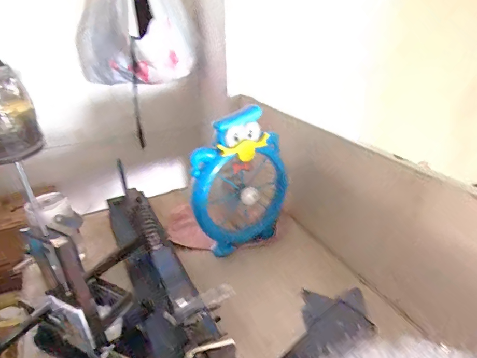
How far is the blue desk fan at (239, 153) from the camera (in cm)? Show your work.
Edge pixels: (233, 112), (233, 251)
True size ≈ 30.1 cm
Size in the image = 251 - 112 = 139 px
Focal length ≈ 330 px
Depth = focal length * true size / size in the image = 330 * 30.1 / 139 = 71.5 cm
